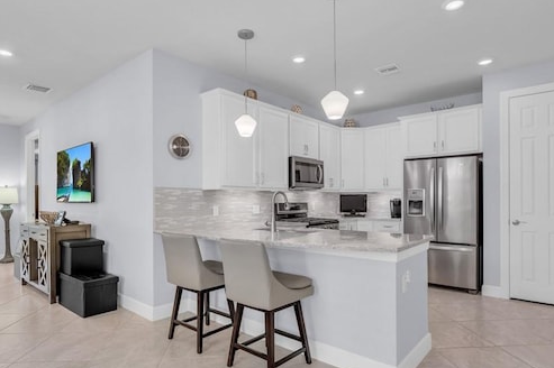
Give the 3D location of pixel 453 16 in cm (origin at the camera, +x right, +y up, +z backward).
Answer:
(146, 139, -294)

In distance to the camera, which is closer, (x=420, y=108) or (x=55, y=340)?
(x=55, y=340)

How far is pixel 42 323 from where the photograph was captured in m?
3.19

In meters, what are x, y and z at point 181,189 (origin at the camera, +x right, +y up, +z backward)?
(-1.03, -0.06, -3.65)

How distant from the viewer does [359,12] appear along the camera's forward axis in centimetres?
284

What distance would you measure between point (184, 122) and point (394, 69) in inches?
97.9

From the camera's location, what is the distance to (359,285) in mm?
2262

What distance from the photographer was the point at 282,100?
5153mm

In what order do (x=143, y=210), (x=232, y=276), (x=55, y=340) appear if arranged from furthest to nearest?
(x=143, y=210)
(x=55, y=340)
(x=232, y=276)

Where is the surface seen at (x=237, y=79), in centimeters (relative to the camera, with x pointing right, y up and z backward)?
(-50, 131, -436)

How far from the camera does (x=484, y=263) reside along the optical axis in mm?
4203

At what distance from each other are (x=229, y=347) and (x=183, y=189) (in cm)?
176

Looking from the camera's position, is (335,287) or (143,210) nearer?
(335,287)

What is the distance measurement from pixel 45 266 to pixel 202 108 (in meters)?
2.67

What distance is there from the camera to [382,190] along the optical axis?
5528 mm

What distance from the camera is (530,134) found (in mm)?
3965

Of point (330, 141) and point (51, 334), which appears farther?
point (330, 141)

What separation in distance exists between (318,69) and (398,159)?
204cm

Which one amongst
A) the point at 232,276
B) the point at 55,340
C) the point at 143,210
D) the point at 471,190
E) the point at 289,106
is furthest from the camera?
the point at 289,106

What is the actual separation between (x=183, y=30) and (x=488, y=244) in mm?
4149

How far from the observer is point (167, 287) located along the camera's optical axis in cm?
346

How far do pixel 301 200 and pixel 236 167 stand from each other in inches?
76.2

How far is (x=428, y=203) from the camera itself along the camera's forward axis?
457cm
